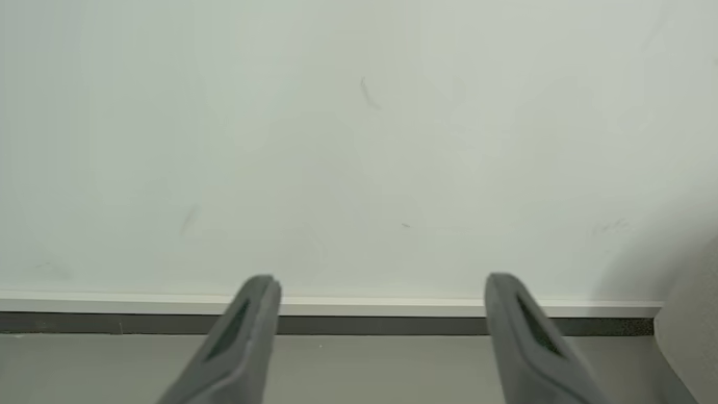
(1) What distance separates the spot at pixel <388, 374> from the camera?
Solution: 71 cm.
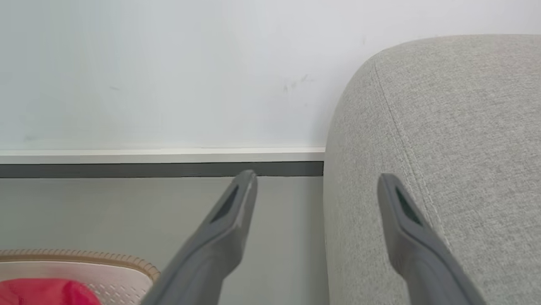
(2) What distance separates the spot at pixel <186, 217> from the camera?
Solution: 58 cm.
